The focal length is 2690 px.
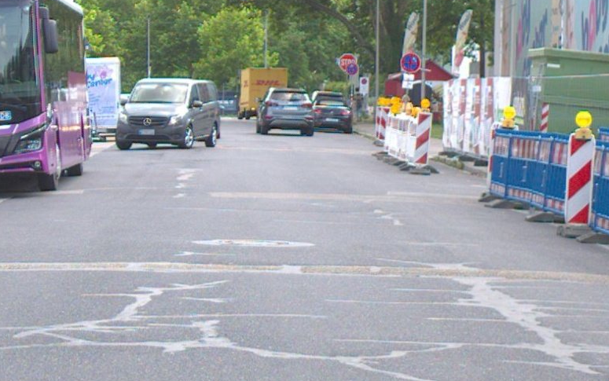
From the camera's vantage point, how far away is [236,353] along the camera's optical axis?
50.8ft

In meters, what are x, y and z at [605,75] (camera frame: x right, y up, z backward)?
(7.27, 2.79, -65.56)

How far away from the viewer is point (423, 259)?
24.2 meters

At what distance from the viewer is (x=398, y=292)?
19887mm

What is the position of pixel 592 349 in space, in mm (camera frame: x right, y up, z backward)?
(1737, -955, -16401)

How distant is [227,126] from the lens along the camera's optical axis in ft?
232

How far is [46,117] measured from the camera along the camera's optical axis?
39.0 metres

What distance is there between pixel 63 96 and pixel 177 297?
20072mm

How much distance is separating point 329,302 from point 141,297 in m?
1.36

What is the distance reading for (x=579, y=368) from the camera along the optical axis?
15.2 m

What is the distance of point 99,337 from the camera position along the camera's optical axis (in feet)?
53.1

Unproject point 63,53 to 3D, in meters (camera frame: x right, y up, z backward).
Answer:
(-3.52, 2.00, -39.18)

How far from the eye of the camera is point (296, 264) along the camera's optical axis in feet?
75.3

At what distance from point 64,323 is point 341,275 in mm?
4793

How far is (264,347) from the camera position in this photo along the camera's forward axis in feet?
51.9
